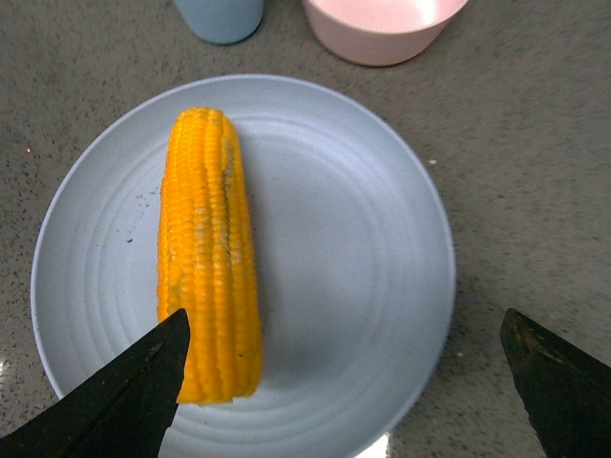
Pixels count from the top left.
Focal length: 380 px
End to end, the corn spans about 15.0 centimetres.
The corn is roughly 4.7 centimetres across.
